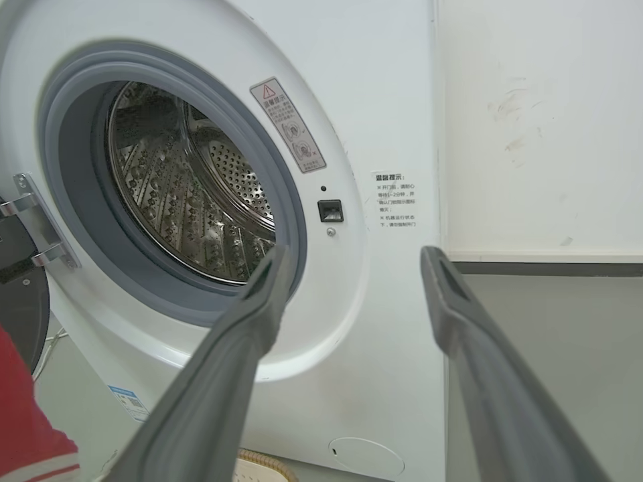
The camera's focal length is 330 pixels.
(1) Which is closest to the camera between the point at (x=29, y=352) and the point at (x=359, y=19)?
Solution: The point at (x=359, y=19)
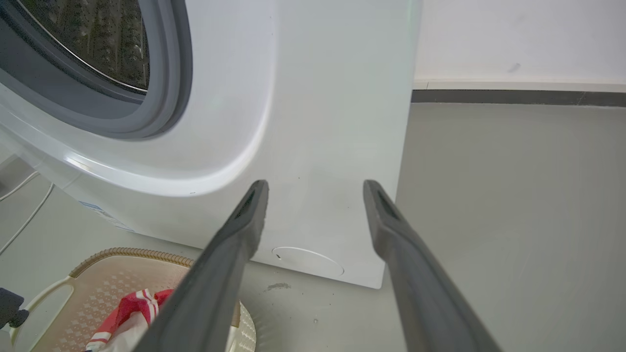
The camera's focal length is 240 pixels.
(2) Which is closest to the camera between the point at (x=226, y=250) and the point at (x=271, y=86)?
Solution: The point at (x=226, y=250)
